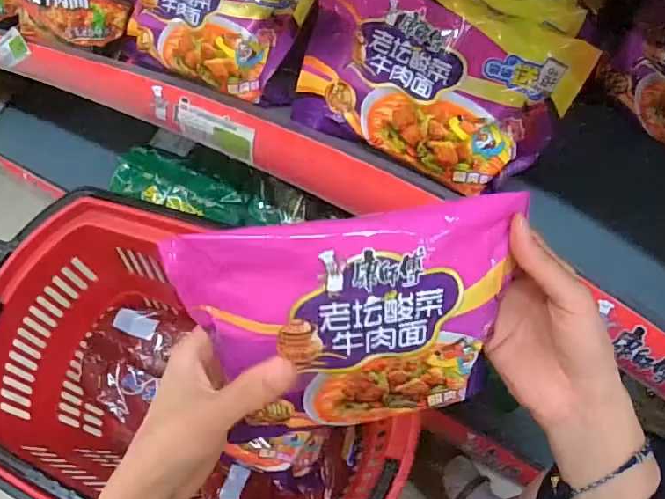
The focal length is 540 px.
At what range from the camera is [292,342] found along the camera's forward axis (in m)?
0.28

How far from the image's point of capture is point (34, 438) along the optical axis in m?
0.54

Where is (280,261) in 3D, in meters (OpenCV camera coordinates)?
(-0.025, 0.006, 0.261)

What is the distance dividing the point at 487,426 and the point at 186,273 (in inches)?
18.78

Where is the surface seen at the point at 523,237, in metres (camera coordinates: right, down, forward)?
(0.103, -0.009, 0.282)

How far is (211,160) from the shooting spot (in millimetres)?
617

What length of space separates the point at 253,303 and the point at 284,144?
0.636ft

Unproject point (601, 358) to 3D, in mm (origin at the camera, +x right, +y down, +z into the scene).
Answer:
(154, 55, 276)

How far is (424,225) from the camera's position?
0.27 metres

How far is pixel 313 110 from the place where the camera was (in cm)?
40.8

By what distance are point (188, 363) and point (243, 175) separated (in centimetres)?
34.0

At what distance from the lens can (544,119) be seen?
0.35 m

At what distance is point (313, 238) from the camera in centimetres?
25.8

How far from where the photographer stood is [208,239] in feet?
0.83

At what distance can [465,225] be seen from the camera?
272 millimetres
